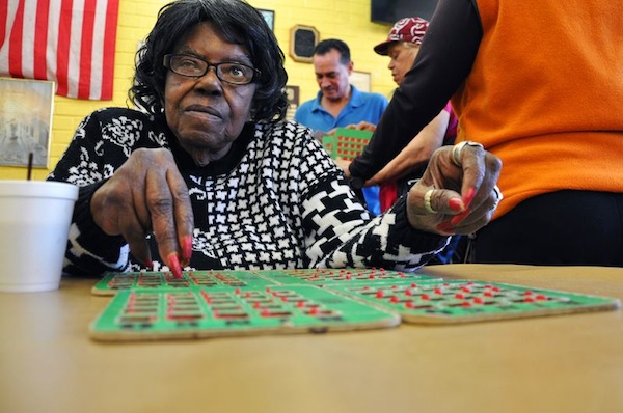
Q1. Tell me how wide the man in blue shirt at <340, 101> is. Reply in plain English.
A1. Just about 0.45m.

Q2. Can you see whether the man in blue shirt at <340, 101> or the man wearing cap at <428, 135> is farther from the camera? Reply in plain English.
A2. The man in blue shirt is the farther one.

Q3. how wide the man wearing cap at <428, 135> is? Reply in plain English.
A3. Looks like 0.41m.

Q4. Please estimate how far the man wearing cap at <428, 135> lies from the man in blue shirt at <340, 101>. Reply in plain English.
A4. 1.57m

